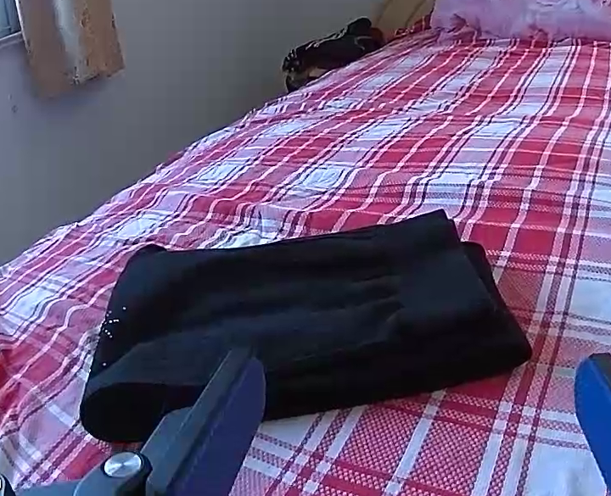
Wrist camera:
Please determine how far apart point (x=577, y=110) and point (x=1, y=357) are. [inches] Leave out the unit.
30.7
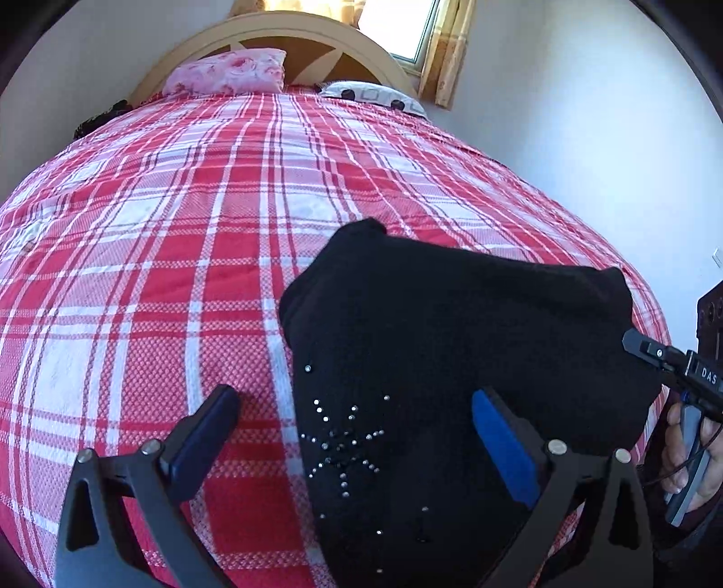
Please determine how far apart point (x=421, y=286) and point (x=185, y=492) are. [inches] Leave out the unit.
5.0
